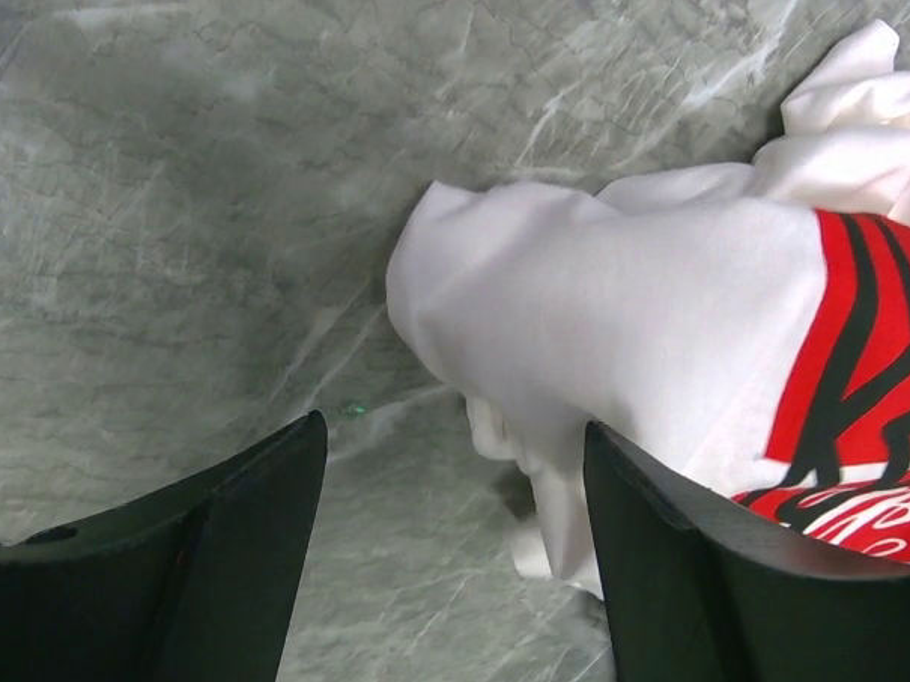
(1) The white fabric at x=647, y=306 closer than 14 centimetres to the fingertips?
Solution: Yes
